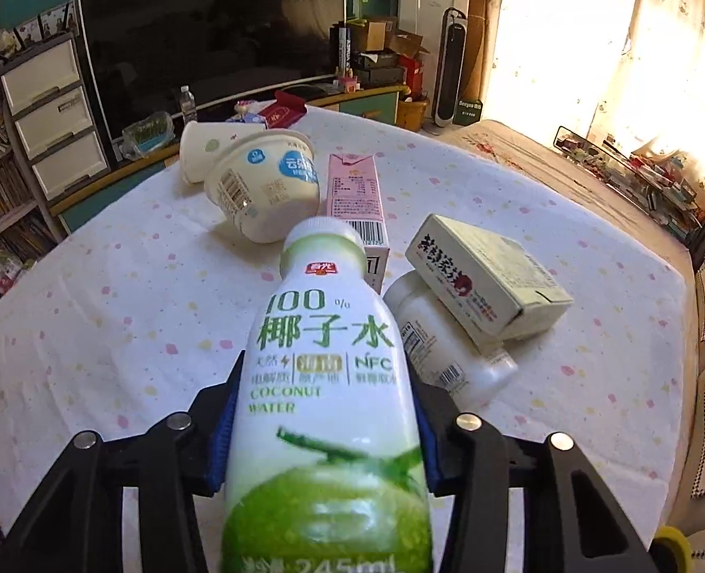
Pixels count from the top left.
the paper cup located at (203, 148) range from camera (meters) = 0.274
pixel of the beige box = (486, 276)
straight-line distance the spot at (415, 23) to the spot at (590, 206) (meters) = 1.683
the tipped yogurt tub located at (267, 191) observed depth (meters) = 0.205
depth at the small white bottle located at (448, 351) (meters) = 0.155
